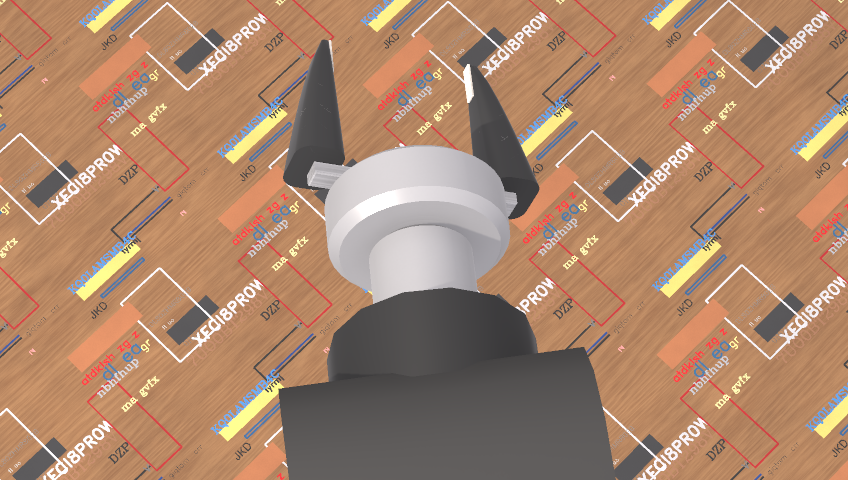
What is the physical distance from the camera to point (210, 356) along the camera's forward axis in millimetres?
2049

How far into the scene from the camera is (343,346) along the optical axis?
98.0 cm

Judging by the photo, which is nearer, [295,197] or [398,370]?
[398,370]

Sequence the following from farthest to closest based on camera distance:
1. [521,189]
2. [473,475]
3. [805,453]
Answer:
[805,453], [521,189], [473,475]

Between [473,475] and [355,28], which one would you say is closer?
[473,475]

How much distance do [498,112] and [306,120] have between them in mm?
88

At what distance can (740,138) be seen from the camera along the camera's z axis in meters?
2.11

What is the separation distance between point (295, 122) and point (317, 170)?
30 mm

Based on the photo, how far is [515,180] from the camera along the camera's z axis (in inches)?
41.57

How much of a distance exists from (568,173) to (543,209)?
3.7 centimetres

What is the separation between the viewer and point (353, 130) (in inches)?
83.22

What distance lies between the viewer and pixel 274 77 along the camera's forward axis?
6.986 ft

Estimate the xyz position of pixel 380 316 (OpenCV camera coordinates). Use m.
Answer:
(-0.016, 0.028, 0.971)

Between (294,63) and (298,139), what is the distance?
110.8cm

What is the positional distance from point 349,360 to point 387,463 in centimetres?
6.9

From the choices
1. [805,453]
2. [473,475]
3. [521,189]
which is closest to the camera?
[473,475]

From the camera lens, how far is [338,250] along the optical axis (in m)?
1.03

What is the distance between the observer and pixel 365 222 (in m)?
1.01

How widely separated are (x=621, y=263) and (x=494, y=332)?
1.12m

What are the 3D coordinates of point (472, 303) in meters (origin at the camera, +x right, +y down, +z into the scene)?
(0.018, 0.023, 0.972)

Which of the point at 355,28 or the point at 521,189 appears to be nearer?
the point at 521,189

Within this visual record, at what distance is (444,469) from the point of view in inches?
35.99

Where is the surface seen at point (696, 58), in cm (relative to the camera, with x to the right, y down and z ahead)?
(22.0, -14.7, 213.6)
